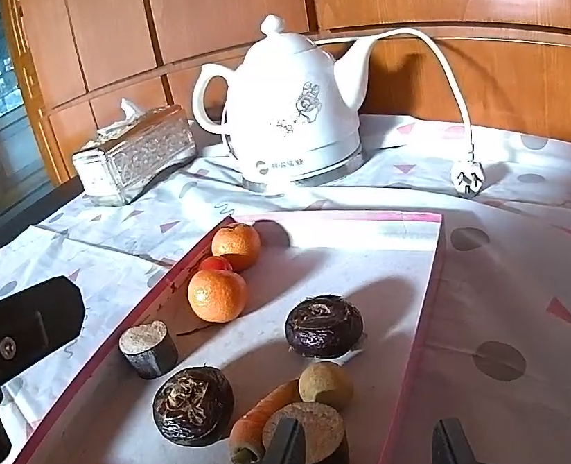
what's the real distance the pink-rimmed tray seen at 419,331 to the white electric kettle seen at 301,109
A) 6.3 cm
B) 29.7 cm
C) 13.7 cm
D) 2.9 cm
Answer: B
What is the depth value of the carrot seen at 267,410?
A) 19.3 cm
B) 4.4 cm
C) 9.2 cm
Answer: A
Calculate the distance from the silver tissue box seen at 135,154 to the pale round fruit seen at 327,384.
A) 51.8 cm
B) 97.2 cm
C) 342.6 cm
D) 182.5 cm
Answer: A
Depth of the silver tissue box seen at 135,154 from the viewer?
A) 30.0 cm
B) 60.6 cm
Answer: B
How far off is the small red tomato seen at 215,263 from whoever took this picture?
A) 31.4 cm
B) 16.9 cm
C) 9.1 cm
Answer: A
Would you say the pink-rimmed tray seen at 419,331 sits under 12 cm away from the camera?
A) Yes
B) No
Answer: B
